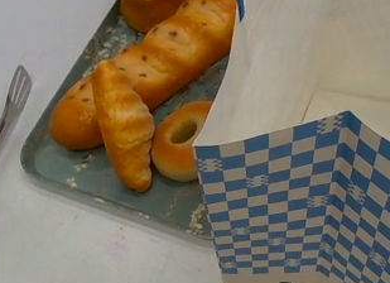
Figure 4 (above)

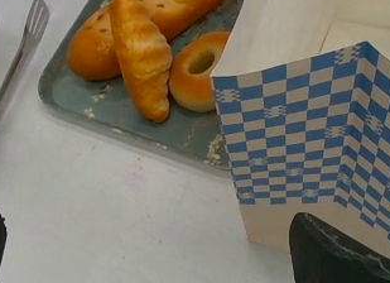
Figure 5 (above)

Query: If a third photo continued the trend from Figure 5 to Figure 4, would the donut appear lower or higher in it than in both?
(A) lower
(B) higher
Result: A
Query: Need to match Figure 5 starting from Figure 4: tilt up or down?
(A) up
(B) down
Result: B
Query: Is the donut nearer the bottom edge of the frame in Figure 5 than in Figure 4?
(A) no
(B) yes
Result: A
